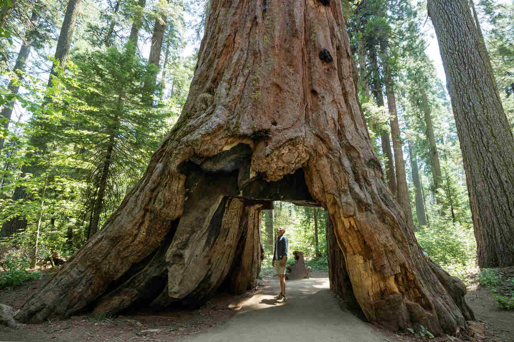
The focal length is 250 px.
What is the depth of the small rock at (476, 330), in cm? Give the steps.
Edges: (476, 321), (476, 339)
True span ~ 26.3 cm
Span in the image = 339 - 321 = 18 px
Depth = focal length * true span / span in the image = 250 * 26.3 / 18 = 365.3 cm
